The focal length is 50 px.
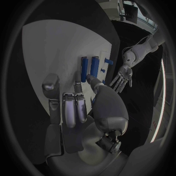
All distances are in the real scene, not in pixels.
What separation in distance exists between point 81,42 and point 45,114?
0.706 ft

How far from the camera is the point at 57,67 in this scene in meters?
0.10

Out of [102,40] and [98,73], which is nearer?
[102,40]

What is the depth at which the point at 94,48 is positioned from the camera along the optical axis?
0.561 ft

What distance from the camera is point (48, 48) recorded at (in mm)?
70

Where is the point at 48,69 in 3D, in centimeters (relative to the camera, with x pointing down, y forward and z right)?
(-3.1, 8.7, -8.5)

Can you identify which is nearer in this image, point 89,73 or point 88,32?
point 88,32

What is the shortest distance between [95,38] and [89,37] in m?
0.04

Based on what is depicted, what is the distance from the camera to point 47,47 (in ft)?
0.22

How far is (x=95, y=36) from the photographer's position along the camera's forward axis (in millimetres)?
151

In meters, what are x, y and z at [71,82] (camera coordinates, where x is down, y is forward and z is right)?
(-0.013, 0.153, -0.051)

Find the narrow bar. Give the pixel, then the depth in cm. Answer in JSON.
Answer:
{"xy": [84, 69], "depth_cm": 15.0}

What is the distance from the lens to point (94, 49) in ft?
0.58

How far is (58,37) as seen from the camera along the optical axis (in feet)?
0.25

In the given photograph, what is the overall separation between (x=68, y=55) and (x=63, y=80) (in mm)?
55

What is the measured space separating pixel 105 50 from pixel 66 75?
25.1 centimetres

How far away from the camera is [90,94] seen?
0.29 meters
